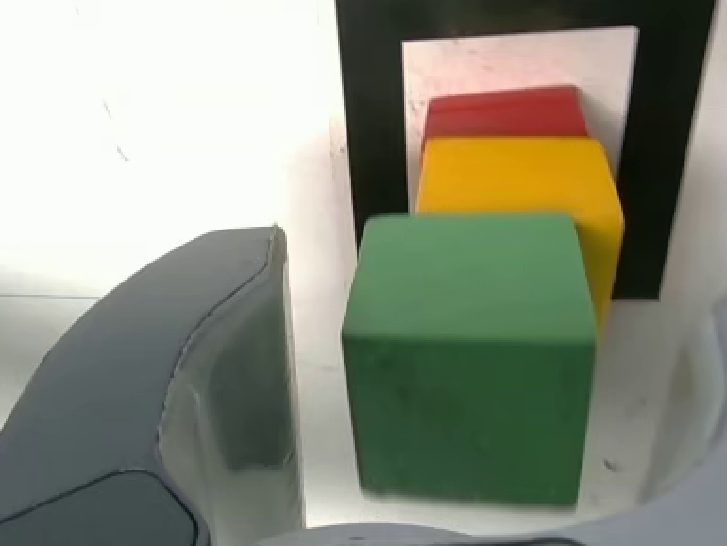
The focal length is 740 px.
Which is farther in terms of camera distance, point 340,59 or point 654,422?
point 654,422

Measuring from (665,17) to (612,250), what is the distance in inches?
3.34

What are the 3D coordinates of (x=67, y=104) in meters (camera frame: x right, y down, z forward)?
(-0.098, -0.056, 0.235)

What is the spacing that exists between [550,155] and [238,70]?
9.9cm

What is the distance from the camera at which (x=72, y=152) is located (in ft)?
0.804

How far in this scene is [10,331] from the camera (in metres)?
0.297

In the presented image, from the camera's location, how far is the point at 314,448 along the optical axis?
12.28 inches

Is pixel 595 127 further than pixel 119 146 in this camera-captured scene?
No

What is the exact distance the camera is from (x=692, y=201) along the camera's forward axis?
230 millimetres

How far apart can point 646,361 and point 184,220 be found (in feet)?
0.550

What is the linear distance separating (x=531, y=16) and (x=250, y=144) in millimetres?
91

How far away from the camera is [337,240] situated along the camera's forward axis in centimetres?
25.2

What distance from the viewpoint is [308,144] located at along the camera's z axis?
233 millimetres

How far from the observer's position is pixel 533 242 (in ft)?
0.451

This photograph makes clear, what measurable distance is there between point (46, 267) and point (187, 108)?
0.094m

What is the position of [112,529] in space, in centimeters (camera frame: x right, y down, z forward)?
(-2.3, 2.4, 6.6)

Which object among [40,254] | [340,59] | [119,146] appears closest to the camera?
[340,59]

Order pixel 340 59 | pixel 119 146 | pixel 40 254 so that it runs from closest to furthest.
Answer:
pixel 340 59
pixel 119 146
pixel 40 254

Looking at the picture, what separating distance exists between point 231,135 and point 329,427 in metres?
0.131

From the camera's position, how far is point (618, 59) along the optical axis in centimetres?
21.0

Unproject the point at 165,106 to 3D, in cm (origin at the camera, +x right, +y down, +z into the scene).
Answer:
(-6.3, -5.3, 23.2)

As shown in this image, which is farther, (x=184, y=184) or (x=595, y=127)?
(x=184, y=184)

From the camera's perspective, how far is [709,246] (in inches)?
9.37
